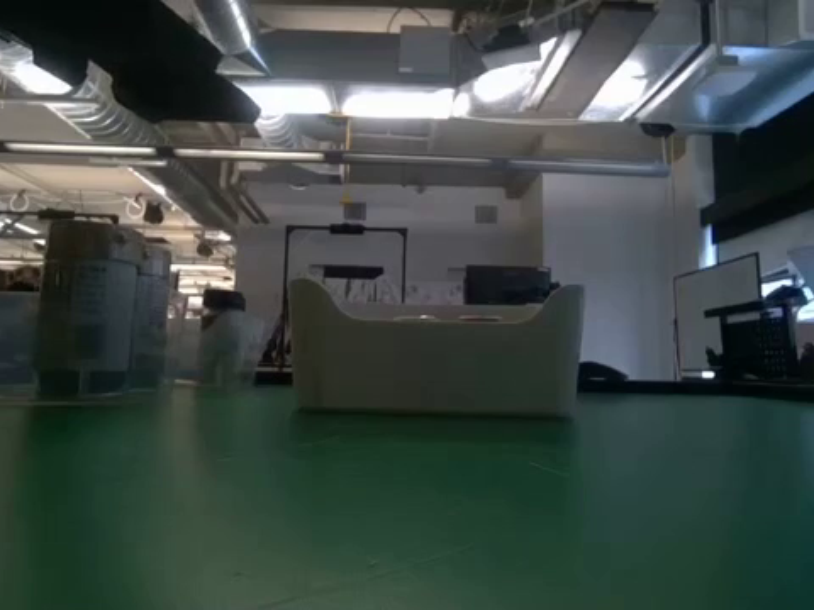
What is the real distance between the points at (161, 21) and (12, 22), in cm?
5.6
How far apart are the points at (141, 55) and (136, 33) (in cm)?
0.9
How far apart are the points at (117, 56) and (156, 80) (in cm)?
8.8
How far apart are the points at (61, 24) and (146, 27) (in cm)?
3.3
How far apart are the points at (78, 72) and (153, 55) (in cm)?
9.7
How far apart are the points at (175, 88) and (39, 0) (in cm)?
10.0
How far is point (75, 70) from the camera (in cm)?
30.4
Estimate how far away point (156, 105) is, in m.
0.324
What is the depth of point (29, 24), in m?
0.225
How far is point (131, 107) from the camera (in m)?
0.341
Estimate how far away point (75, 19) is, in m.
0.232
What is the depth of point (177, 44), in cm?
24.3
